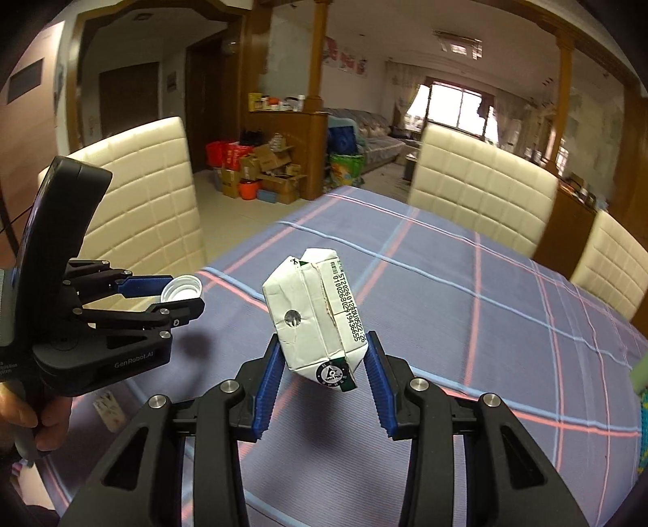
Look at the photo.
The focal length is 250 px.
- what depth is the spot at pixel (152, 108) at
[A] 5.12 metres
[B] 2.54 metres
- B
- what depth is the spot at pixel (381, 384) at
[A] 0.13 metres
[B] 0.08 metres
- B
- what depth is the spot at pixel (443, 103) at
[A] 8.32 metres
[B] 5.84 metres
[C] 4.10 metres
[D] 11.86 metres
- C
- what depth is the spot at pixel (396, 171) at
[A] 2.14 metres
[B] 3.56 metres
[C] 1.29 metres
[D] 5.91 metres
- B
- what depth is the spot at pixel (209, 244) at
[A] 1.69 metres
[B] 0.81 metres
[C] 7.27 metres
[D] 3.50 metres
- A
